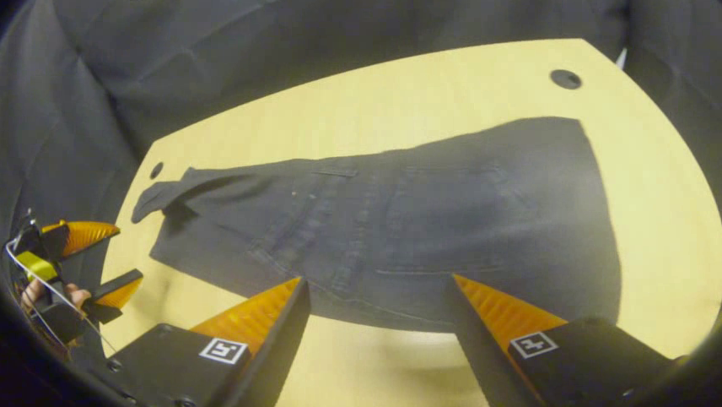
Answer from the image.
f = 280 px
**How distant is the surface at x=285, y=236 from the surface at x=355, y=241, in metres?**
Around 0.088 metres, point to point.

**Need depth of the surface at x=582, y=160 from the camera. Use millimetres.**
Somewhere near 216 millimetres.

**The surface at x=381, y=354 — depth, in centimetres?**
I'd estimate 21.1 centimetres.

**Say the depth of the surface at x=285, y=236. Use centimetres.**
The camera is 30.1 centimetres from the surface at x=285, y=236.

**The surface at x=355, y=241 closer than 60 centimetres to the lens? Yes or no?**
Yes.

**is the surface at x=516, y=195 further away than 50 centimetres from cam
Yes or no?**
No.

